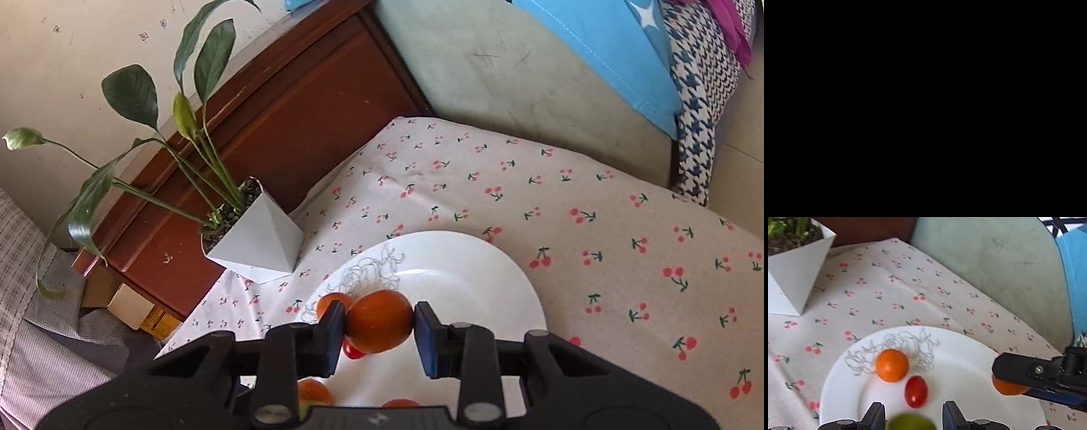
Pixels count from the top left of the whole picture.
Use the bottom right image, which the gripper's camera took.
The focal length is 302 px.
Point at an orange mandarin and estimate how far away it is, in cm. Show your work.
Pixel: (891, 365)
Endpoints: (877, 355), (905, 376)
Span in the image = sqrt((905 - 877)**2 + (376 - 355)**2) = 35 px
Real span ~ 3.0 cm
Distance = focal length * real span / span in the image = 302 * 3.0 / 35 = 25.9 cm
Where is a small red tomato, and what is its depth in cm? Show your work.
Pixel: (916, 391)
Endpoints: (903, 392), (928, 392)
Span in the image = 928 - 903 = 25 px
Real span ~ 2.1 cm
Distance = focal length * real span / span in the image = 302 * 2.1 / 25 = 25.4 cm
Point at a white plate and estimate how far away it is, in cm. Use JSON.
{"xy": [956, 357], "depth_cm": 30.6}
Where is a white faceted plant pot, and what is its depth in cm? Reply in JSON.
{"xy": [781, 272], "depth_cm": 24.7}
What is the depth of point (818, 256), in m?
0.276
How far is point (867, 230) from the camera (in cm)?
42.5
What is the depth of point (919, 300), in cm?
37.1
